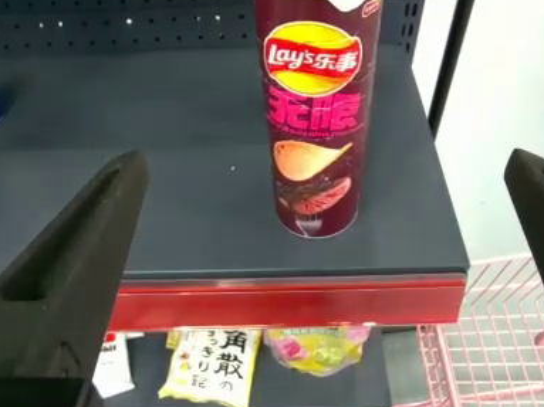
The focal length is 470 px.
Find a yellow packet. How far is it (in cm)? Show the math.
Position in the image: (215, 353)
Endpoints: (172, 357), (253, 372)
Apparent span = sqrt((253 - 172)^2 + (372 - 357)^2) = 82 px
True span ≈ 12.3 cm
Distance = focal length * true span / apparent span = 470 * 12.3 / 82 = 70.5 cm
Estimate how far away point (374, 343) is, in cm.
72.5
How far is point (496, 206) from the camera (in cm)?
157.0
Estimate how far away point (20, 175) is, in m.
0.418
